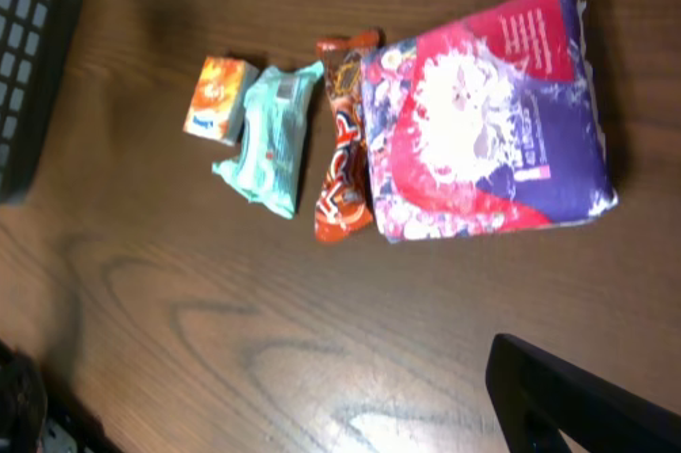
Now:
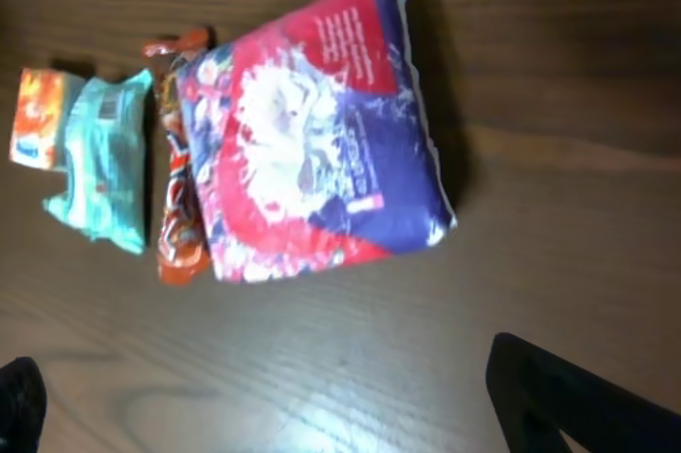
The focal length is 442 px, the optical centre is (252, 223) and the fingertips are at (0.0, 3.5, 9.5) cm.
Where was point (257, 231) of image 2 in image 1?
[425, 191]
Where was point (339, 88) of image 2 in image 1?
[518, 75]
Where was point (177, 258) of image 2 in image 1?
[336, 216]
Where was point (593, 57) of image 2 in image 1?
out of view
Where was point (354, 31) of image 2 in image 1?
[537, 29]
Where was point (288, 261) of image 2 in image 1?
[449, 221]
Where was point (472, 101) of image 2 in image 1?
[636, 102]
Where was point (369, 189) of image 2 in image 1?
[538, 161]
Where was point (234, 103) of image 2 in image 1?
[413, 86]
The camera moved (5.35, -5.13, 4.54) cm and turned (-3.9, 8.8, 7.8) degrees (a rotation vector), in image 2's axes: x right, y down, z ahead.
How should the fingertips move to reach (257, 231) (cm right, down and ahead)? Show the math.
Match in image 1: (425, 191)
Lens distortion: small
With the camera's turn undone = (425, 191) rotated by (3.9, -8.8, -7.8) degrees = (344, 145)
Disparity in x = 344 - 257 = 87 px
Pixels from centre = 344 - 252 = 92 px
Depth = (focal length × move right - pixels from centre × move ahead) / disparity = (442 × 5.35 - 92 × 4.54) / 87 = (2364.7 - 417.68) / 87 = 1947.02 / 87 = 22.4 cm
Right of the camera = (x - centre x) × depth / focal length = (257 - 252) × 22.4 / 442 = 0.3 cm
Down from the camera = (y - centre y) × depth / focal length = (231 - 223) × 22.4 / 442 = 0.4 cm
From the fingertips = (right, down, depth) - fingertips = (0.3, 0.4, 22.4) - (0.0, 3.5, 9.5) = (0.3, -3.1, 12.9) cm
If I closed now, would that point be between the fingertips? no
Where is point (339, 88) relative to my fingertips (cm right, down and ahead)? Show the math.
Match in image 1: (518, 75)
Lens distortion: small
With the camera's turn undone = (518, 75) rotated by (3.9, -8.8, -7.8) degrees = (416, 24)
Disparity in x = 416 - 339 = 77 px
Pixels from centre = 416 - 252 = 164 px
Depth = (focal length × move right - pixels from centre × move ahead) / disparity = (442 × 5.35 - 164 × 4.54) / 77 = (2364.7 - 744.56) / 77 = 1620.14 / 77 = 21.0 cm
Right of the camera = (x - centre x) × depth / focal length = (339 - 252) × 21.0 / 442 = 4.1 cm
Down from the camera = (y - centre y) × depth / focal length = (88 - 223) × 21.0 / 442 = -6.4 cm
From the fingertips = (right, down, depth) - fingertips = (4.1, -6.4, 21.0) - (0.0, 3.5, 9.5) = (4.1, -9.9, 11.5) cm
If I closed now, would that point be between the fingertips? no
